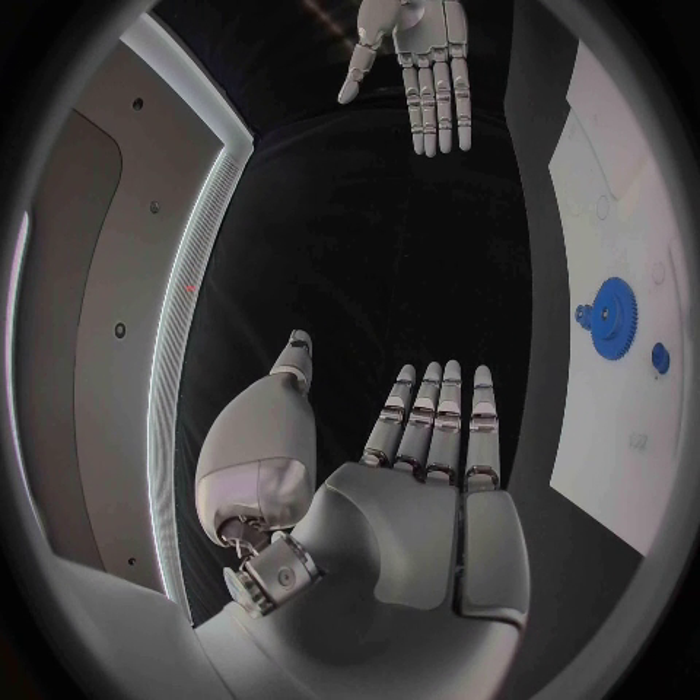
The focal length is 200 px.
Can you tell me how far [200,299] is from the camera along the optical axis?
1066 millimetres

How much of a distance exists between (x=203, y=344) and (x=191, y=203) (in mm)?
765

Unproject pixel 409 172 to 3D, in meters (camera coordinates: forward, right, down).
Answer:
(0.610, 0.208, -0.534)

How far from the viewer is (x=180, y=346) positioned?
1059mm

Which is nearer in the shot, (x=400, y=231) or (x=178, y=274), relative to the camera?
(x=400, y=231)

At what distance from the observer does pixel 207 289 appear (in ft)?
3.375

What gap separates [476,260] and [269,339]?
2.452 feet

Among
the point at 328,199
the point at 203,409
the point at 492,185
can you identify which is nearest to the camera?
the point at 492,185

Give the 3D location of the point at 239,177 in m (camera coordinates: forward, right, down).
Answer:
(1.106, -0.832, -1.030)

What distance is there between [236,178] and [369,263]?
1276mm

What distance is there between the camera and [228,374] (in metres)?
0.823

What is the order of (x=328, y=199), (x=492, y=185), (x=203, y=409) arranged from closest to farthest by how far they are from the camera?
(x=492, y=185) < (x=328, y=199) < (x=203, y=409)

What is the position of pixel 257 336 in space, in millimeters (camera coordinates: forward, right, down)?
(762, -392, -53)

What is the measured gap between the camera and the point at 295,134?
2.951 feet

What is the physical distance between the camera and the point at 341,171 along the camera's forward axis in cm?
69.4

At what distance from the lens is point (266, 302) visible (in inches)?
30.00

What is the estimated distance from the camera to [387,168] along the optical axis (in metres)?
0.645

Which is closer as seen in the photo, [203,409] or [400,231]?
[400,231]

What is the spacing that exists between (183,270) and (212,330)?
45.9cm

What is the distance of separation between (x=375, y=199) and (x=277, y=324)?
20.46 inches

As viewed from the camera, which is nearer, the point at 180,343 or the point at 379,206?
the point at 379,206

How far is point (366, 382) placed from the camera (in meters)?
0.595

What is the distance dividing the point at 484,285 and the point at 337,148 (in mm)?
781
